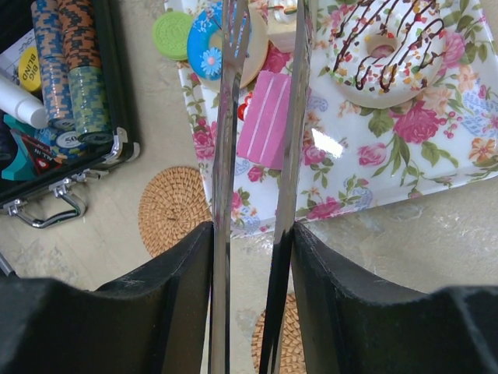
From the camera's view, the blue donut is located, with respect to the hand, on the left.
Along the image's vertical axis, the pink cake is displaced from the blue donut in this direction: down.
